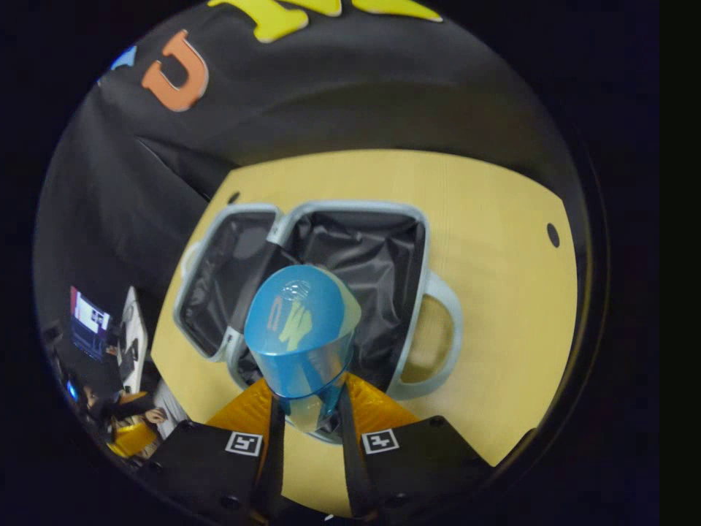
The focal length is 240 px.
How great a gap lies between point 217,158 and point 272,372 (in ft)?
1.952

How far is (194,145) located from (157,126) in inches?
4.69

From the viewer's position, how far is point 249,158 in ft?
1.674

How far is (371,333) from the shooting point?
10.63 inches

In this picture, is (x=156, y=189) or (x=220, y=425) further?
(x=156, y=189)

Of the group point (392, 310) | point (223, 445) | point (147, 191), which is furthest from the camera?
point (147, 191)

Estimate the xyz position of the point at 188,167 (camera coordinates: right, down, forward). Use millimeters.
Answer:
(-383, -287, 455)

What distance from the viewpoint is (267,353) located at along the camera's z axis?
6.5 cm

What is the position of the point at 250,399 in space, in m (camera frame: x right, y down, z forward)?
(-0.047, 0.077, 0.093)

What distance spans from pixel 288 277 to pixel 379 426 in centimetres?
8.1

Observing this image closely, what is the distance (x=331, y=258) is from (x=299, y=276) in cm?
26.5

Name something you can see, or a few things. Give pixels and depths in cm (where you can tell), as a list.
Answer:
- seated person [123, 420]
- lit screen [90, 321]
- blue cap [300, 332]: 6.8 cm
- suitcase handle [444, 329]

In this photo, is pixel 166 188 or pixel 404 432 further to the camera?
pixel 166 188

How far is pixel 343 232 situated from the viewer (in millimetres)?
358

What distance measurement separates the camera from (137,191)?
43.5 centimetres

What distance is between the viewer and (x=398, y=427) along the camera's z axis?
0.236 ft

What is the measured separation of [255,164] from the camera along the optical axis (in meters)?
0.531

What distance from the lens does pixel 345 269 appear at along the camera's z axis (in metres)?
0.328
